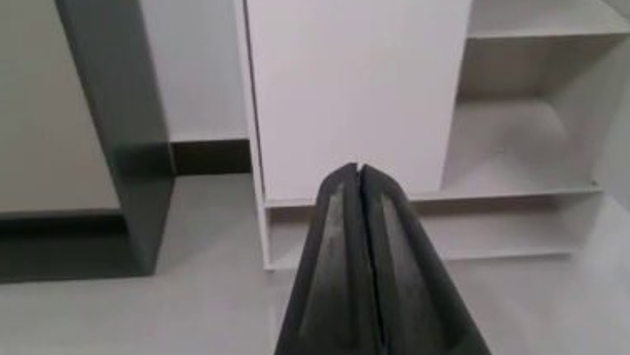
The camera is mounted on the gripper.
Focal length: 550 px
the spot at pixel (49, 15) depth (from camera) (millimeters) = 562
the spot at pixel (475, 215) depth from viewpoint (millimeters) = 869
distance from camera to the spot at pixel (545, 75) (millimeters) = 868
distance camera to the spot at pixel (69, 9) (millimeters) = 562
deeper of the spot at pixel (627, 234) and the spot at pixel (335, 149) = spot at pixel (627, 234)
